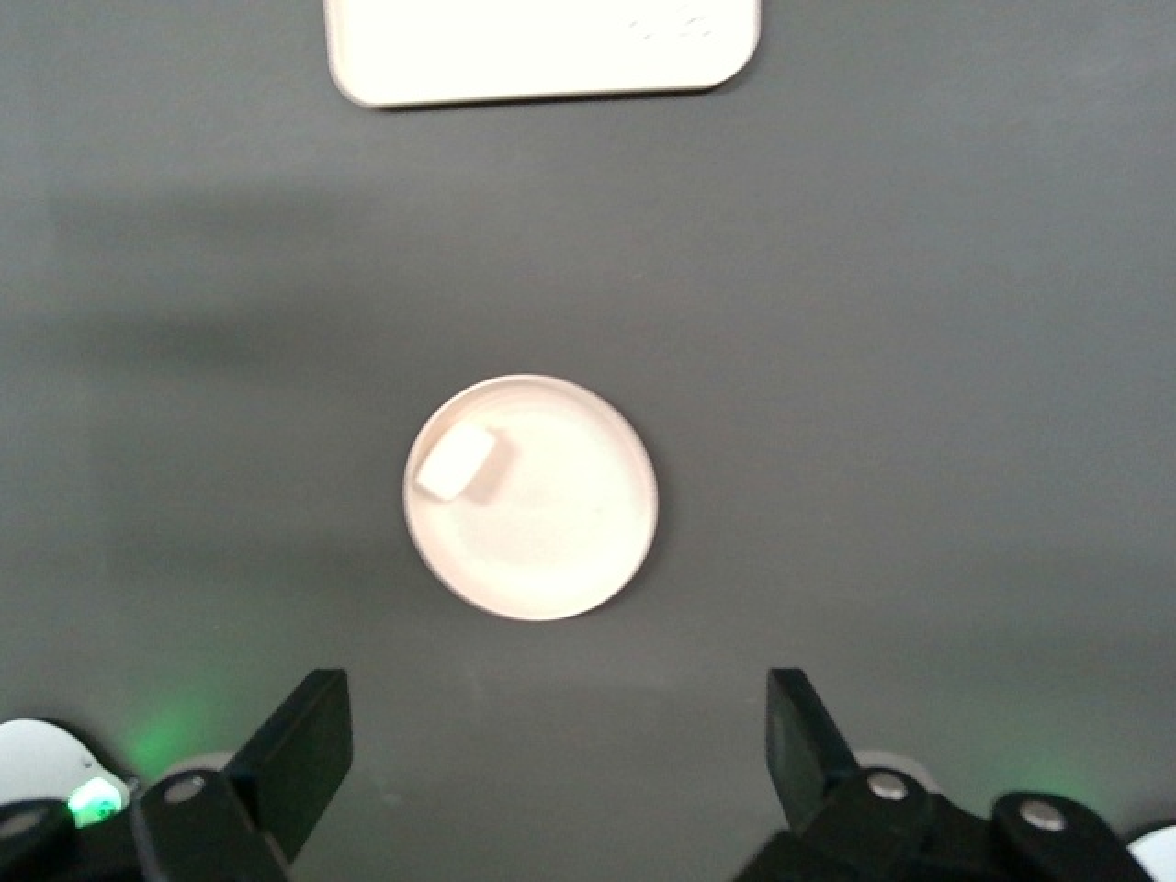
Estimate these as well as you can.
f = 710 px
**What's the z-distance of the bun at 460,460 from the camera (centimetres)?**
About 53.6cm.

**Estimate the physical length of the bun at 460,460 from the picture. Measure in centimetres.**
It measures roughly 6.6cm.

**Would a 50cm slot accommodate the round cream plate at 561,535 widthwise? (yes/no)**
Yes.

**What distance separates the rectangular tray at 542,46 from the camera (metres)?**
About 0.501m from the camera.

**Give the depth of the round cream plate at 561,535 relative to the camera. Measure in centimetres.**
I'd say 57.1cm.

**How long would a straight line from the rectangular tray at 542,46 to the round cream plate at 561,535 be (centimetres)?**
Around 36.2cm.

